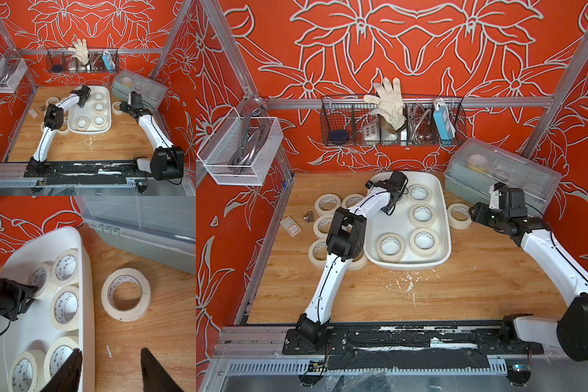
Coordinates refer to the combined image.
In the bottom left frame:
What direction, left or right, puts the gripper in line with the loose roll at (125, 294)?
right

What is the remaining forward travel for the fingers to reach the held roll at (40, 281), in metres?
about 0.298 m

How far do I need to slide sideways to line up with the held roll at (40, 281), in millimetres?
left: 251 mm

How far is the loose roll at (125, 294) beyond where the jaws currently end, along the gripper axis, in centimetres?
about 19.4 cm

